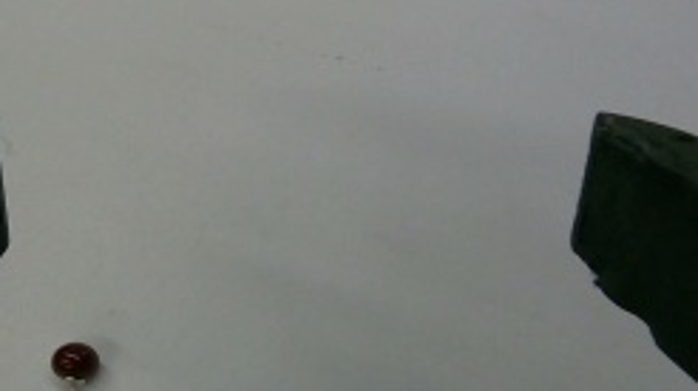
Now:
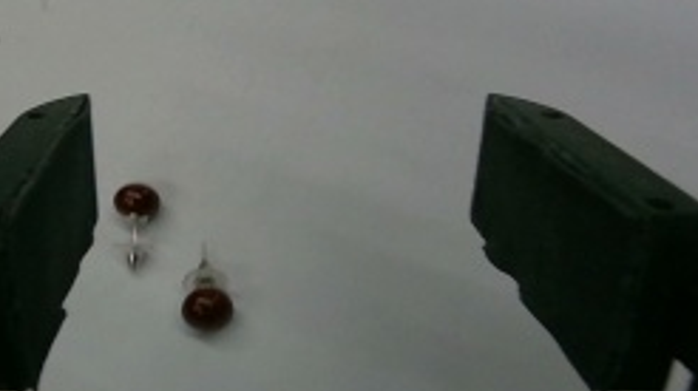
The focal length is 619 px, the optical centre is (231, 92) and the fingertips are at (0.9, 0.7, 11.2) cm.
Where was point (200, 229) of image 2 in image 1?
out of view
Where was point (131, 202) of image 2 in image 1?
[69, 364]
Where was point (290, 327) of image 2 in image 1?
out of view
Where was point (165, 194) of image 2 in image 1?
[106, 354]
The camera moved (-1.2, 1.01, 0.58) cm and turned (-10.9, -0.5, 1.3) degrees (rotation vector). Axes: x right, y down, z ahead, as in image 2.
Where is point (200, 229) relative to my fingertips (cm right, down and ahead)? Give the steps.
Same point in image 1: out of view, so can't triangulate
Depth by eye: about 15.4 cm
Right of the camera = (x - centre x) * depth / focal length = (200 - 231) * 15.4 / 619 = -0.8 cm
Down from the camera = (y - centre y) * depth / focal length = (229 - 92) * 15.4 / 619 = 3.4 cm
From the fingertips = (right, down, depth) - fingertips = (-0.8, 3.4, 15.4) - (0.9, 0.7, 11.2) = (-1.7, 2.7, 4.2) cm
Between the fingers? no
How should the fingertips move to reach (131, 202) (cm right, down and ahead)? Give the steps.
Same point in image 1: (69, 364)
Lens distortion: small
With the camera's turn undone = (69, 364) rotated by (10.9, 0.5, -1.3) degrees = (89, 236)
Parallax in x = 89 - 131 = -42 px
Pixels from centre = 89 - 231 = -142 px
Depth = (focal length * move right - pixels from centre * move ahead) / parallax = (619 * (-1.2) - (-142) * 0.58) / (-42) = (-742.8 - (-82.36)) / (-42) = -660.44 / (-42) = 15.7 cm
Right of the camera = (x - centre x) * depth / focal length = (131 - 231) * 15.7 / 619 = -2.5 cm
Down from the camera = (y - centre y) * depth / focal length = (202 - 92) * 15.7 / 619 = 2.8 cm
From the fingertips = (right, down, depth) - fingertips = (-2.5, 2.8, 15.7) - (0.9, 0.7, 11.2) = (-3.4, 2.1, 4.5) cm
Between the fingers? no
